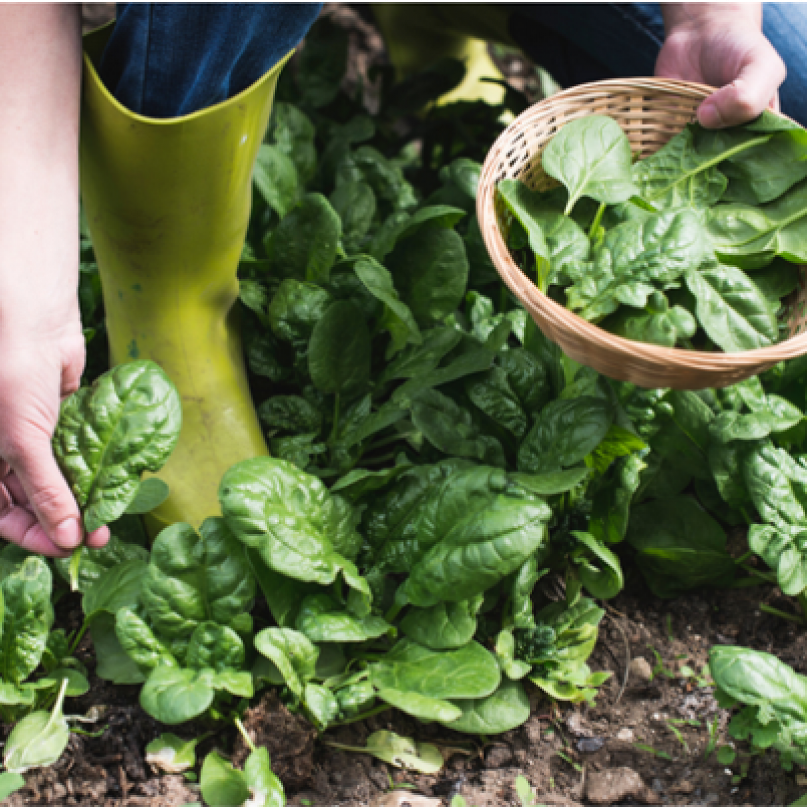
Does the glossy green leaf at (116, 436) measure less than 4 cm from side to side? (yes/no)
no

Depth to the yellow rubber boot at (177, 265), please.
The yellow rubber boot at (177, 265) sits 73.3 cm from the camera.

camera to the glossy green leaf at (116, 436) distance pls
Seen from the camera, the glossy green leaf at (116, 436) lies at a depth of 65.0 cm.

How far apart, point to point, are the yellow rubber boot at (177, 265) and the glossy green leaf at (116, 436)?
Taking depth into account, the yellow rubber boot at (177, 265) and the glossy green leaf at (116, 436) are 13.0 cm apart.

